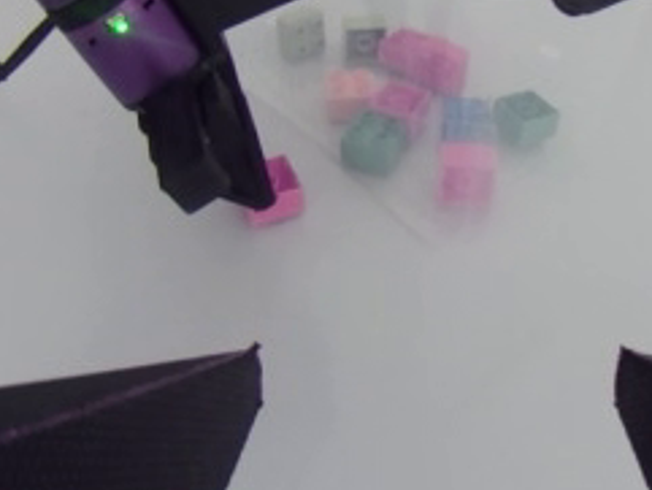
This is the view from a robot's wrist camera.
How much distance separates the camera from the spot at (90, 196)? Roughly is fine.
37 cm
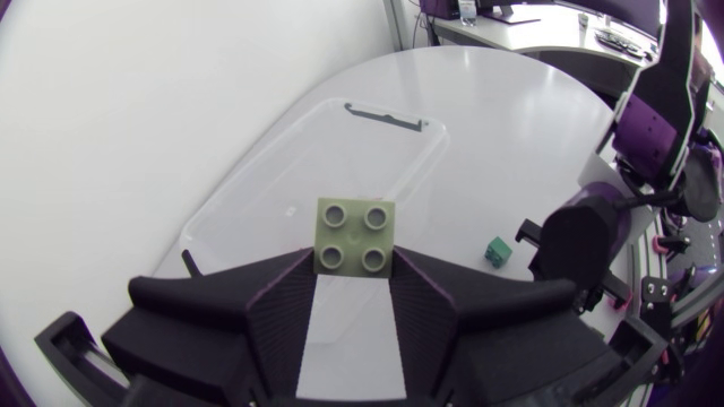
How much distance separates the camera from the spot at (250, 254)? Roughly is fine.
32 cm
